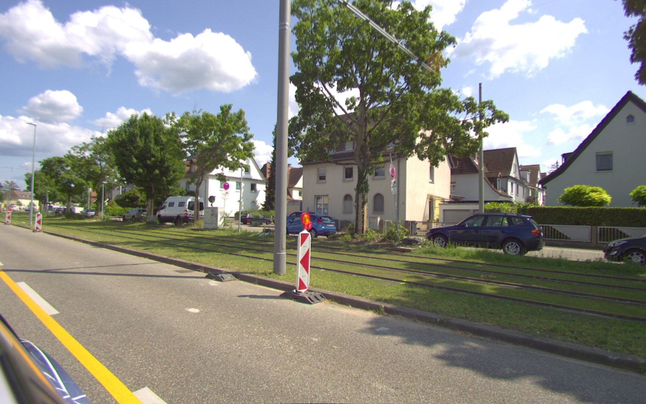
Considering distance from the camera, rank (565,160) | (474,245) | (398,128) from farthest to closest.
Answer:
(565,160), (398,128), (474,245)

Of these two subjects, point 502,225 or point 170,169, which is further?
point 170,169

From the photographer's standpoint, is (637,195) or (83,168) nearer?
(637,195)

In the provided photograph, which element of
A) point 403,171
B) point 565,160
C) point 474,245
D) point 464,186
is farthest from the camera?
point 464,186

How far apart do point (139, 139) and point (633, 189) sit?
38.0 meters

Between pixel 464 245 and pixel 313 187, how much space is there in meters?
23.5

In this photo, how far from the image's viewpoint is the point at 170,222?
32735 mm

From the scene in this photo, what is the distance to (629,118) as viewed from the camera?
21.1 m

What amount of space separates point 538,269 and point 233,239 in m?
14.6

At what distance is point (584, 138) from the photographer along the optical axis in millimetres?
22068

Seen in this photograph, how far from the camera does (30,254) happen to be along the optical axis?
1093 cm

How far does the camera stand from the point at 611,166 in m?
26.2

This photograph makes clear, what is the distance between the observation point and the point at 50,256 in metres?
10.7

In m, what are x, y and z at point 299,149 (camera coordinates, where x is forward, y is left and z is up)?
(19.56, 1.05, 2.91)

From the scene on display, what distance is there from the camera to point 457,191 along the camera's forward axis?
41125 mm

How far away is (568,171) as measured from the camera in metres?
22.8

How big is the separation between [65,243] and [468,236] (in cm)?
1791

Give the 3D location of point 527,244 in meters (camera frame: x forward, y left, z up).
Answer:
(12.62, -7.85, -1.59)

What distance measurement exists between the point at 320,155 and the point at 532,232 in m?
11.5

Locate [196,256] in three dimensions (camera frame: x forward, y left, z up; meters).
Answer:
(10.88, 3.95, -1.76)

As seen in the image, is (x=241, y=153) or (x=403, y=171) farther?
(x=241, y=153)

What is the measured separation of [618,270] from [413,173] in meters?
20.0

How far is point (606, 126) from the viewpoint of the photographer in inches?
849
